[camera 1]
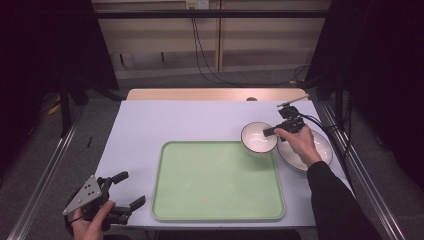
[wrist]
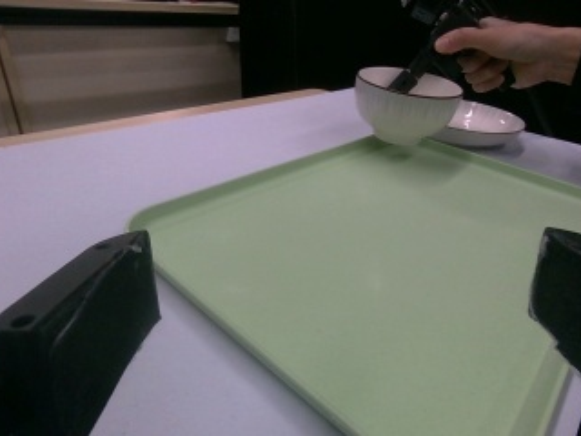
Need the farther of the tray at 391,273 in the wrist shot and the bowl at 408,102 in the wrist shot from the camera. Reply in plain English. I'd go with the bowl.
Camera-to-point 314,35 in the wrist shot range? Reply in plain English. That's 45.1 inches.
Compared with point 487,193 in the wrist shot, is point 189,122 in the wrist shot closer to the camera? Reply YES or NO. NO.
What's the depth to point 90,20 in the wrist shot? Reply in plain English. It's about 47.9 inches away.
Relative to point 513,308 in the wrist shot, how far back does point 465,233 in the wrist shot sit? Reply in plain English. 2.9 inches, approximately.
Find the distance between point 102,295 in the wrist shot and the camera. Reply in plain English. Roughly 2.8 inches.
